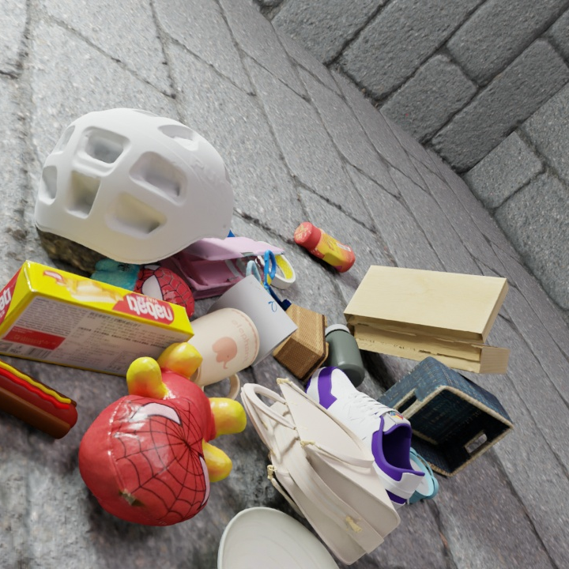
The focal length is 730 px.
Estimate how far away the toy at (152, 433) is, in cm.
69.7
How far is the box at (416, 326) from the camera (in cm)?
121.9
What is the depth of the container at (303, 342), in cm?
108.9
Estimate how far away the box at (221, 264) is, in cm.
107.8
